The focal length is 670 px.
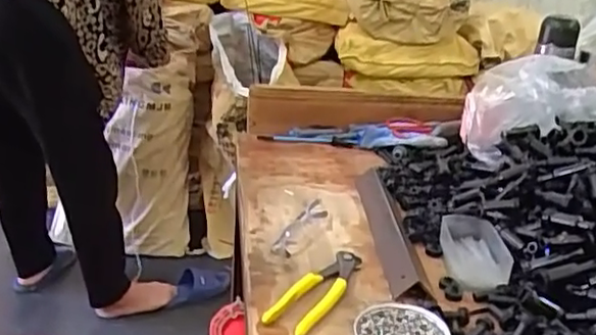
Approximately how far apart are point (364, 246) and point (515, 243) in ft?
0.576

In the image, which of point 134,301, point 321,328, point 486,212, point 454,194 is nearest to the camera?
point 321,328

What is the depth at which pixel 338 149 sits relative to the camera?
3.562 ft

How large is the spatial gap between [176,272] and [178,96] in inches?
21.36

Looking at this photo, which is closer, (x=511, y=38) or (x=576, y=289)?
(x=576, y=289)

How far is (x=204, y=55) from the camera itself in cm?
216.7

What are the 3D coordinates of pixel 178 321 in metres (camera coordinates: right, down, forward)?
(-0.323, 0.413, 1.803)

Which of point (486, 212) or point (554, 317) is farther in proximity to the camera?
point (486, 212)

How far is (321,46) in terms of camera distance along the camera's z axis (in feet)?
7.466

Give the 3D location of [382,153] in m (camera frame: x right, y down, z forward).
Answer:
(0.136, -0.022, 1.076)

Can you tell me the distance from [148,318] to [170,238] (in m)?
0.319

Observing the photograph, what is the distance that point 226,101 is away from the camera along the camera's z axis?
6.299 ft

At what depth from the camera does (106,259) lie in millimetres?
1711

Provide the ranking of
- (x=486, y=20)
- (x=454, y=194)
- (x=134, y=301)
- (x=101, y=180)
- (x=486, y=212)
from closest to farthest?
(x=486, y=212), (x=454, y=194), (x=101, y=180), (x=134, y=301), (x=486, y=20)

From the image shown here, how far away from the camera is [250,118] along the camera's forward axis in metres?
1.141

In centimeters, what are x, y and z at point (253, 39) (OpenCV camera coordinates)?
(-13.7, -39.4, 203.9)

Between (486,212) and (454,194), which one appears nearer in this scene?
(486,212)

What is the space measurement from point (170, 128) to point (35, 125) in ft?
1.546

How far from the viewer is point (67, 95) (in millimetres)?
1562

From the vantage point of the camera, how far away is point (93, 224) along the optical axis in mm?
1688

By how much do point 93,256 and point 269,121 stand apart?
0.793 m

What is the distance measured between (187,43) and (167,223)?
1.961ft

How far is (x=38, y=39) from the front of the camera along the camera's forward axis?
1488 millimetres
